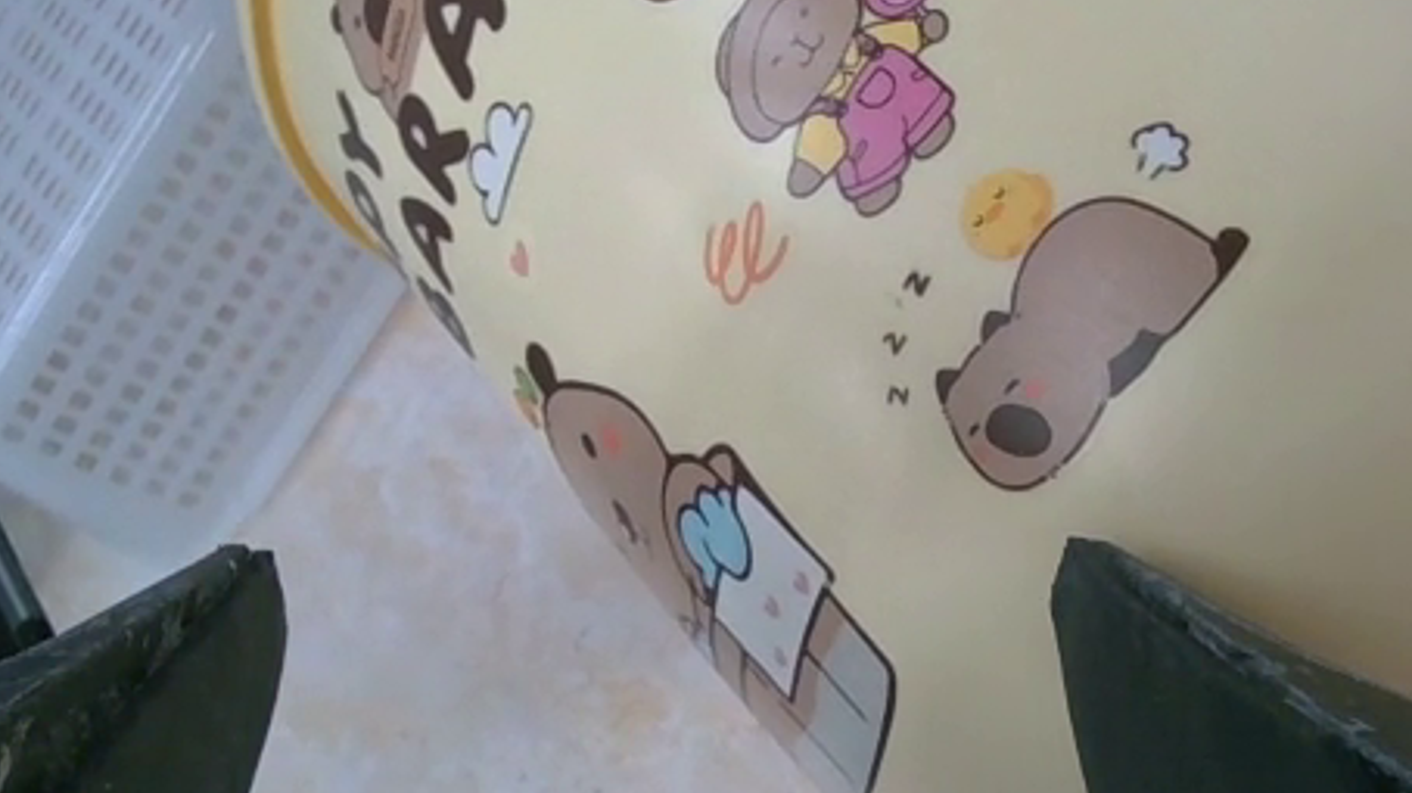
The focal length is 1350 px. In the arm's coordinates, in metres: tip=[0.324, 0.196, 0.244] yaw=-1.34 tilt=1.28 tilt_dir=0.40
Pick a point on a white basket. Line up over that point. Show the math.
White basket: pixel (122, 309)
Going straight down, the gripper lands at: (809, 625)
Error right in the picture ≈ -0.308 m
Error up in the picture ≈ 0.158 m
Picture right, in the arm's axes = (cos(yaw), sin(yaw)) = (cos(-1.34), sin(-1.34)) = (0.229, -0.973)
Picture up, in the arm's axes = (-sin(yaw), cos(yaw)) = (0.973, 0.229)
Move = error right × picture right + error up × picture up = -0.308 × (0.229, -0.973) + 0.158 × (0.973, 0.229) = (0.083, 0.336) m
Target = tip + move = (0.324, 0.196) + (0.083, 0.336) = (0.407, 0.532) m
Distance to move = √(0.083² + 0.336²) = 0.346 m
Lined up already (within 0.02 m)? 0.346 ≥ 0.02, so no
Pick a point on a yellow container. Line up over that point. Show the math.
Yellow container: pixel (1074, 79)
Going straight down, the gripper lands at: (809, 625)
Error right in the picture ≈ 0.048 m
Error up in the picture ≈ 0.055 m
Picture right, in the arm's axes = (cos(yaw), sin(yaw)) = (cos(-1.34), sin(-1.34)) = (0.229, -0.973)
Picture up, in the arm's axes = (-sin(yaw), cos(yaw)) = (0.973, 0.229)
Move = error right × picture right + error up × picture up = 0.048 × (0.229, -0.973) + 0.055 × (0.973, 0.229) = (0.065, -0.034) m
Target = tip + move = (0.324, 0.196) + (0.065, -0.034) = (0.389, 0.162) m
Distance to move = √(0.065² + (-0.034)²) = 0.073 m
Lined up already (within 0.02 m)? 0.073 ≥ 0.02, so no
